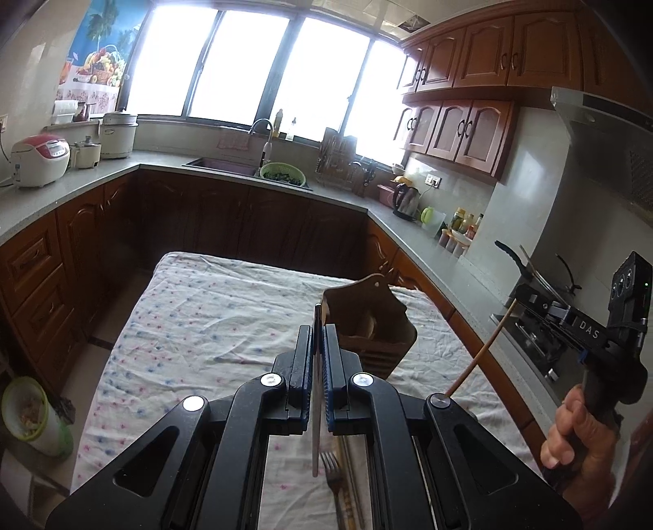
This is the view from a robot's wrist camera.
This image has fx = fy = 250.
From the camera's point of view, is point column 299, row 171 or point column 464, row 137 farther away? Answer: Point column 299, row 171.
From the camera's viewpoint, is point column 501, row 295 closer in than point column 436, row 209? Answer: Yes.
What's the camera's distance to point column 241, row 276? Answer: 0.581 metres.
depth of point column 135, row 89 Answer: 1.351 metres.
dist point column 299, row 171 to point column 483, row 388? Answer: 1.577 metres.
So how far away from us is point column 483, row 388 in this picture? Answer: 0.441 metres.
